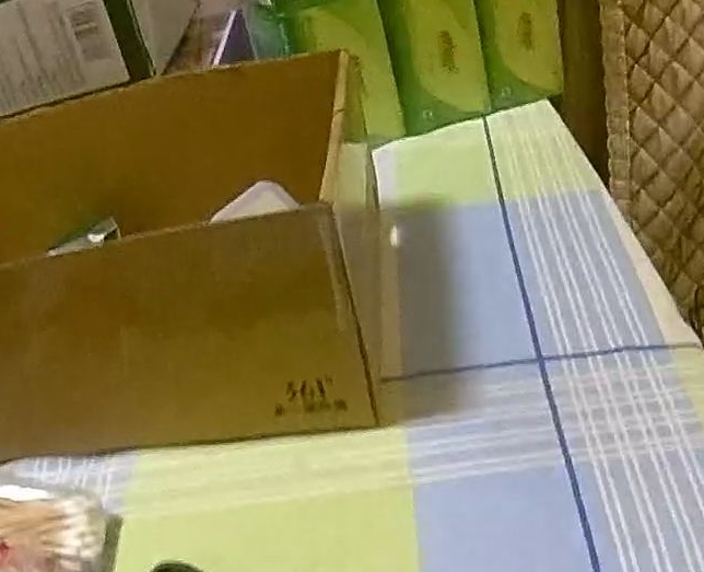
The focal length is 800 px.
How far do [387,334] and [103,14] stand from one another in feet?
1.078

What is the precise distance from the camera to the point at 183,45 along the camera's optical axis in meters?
0.716

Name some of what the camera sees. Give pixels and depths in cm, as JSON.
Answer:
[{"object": "open cardboard box", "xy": [105, 346], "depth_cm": 37.8}]

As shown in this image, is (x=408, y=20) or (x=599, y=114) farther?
(x=599, y=114)

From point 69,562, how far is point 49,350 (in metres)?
0.104

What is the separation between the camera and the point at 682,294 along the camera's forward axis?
0.848 metres

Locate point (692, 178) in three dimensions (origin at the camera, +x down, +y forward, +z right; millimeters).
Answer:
(-123, 779, 342)

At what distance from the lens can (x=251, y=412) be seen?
404 mm

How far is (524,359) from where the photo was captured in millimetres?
437

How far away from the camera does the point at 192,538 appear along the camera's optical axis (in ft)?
1.206

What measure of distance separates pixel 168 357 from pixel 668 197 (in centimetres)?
58.4

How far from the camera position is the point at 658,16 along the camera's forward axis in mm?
715

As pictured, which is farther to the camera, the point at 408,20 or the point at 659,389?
the point at 408,20

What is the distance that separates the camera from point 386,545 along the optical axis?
13.68 inches

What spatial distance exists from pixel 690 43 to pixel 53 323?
636 mm

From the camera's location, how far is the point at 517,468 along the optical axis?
1.223 feet

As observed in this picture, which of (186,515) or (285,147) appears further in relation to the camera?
(285,147)

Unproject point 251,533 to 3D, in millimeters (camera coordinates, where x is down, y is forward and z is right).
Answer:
(114, 364, -46)
